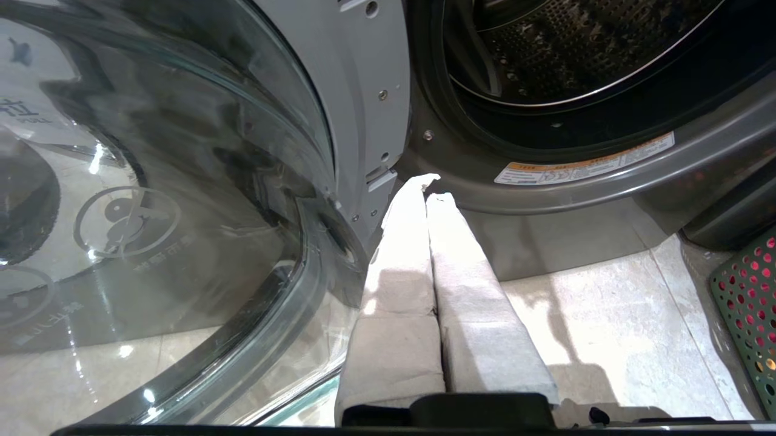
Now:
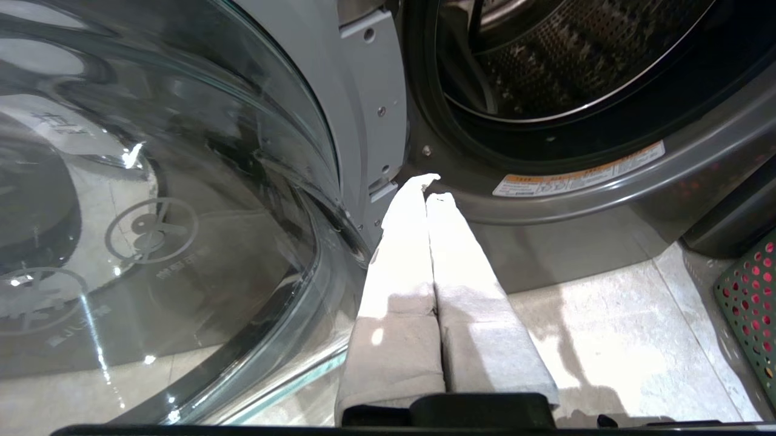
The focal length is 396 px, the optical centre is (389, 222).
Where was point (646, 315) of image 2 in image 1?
[641, 306]
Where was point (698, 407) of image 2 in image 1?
[687, 398]
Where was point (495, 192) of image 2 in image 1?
[496, 180]
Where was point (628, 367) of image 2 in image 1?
[620, 358]
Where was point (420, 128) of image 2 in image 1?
[422, 111]
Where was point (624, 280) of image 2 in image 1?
[621, 270]
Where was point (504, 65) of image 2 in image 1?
[509, 43]
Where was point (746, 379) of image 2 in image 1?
[735, 371]
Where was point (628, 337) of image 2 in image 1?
[622, 327]
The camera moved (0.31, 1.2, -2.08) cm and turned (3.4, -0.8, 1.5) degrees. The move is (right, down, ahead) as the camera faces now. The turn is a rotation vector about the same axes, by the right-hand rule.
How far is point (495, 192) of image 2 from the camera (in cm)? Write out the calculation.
In image 1: (496, 180)
Lens distortion: small
Corrected for the turn = (496, 180) rotated by (-3.4, 0.8, -1.5) degrees = (501, 201)
Shift in y = 201 − 192 = 9 px, too small to triangulate
Depth by eye ≈ 53.9 cm
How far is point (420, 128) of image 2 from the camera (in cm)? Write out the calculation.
In image 1: (422, 111)
Lens distortion: small
Corrected for the turn = (422, 111) rotated by (-3.4, 0.8, -1.5) degrees = (424, 135)
Shift in y = 135 − 128 = 7 px, too small to triangulate
Depth by eye ≈ 42.7 cm
